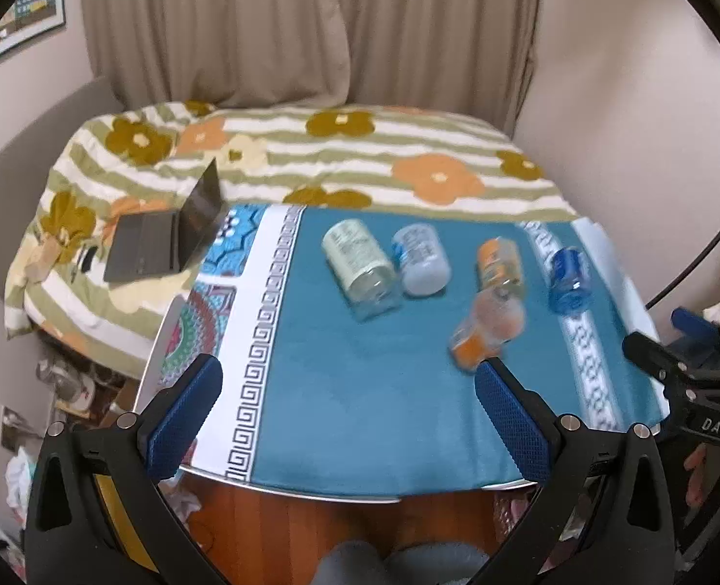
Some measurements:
**Give a pixel on a wooden floor, and its distance along the optical axis in centimetres.**
(304, 523), 74.0 cm

**Could you estimate how far the spot at (407, 502) is from the camera in centimetres?**
80.6 cm.

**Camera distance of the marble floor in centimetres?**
I don't see any marble floor in this image.

**Is the camera more than 200 cm away from the spot at (264, 56)?**
No.

**Distance, the spot at (332, 460) to the open laptop seen at (168, 237) in centimetres?**
71.8 cm.

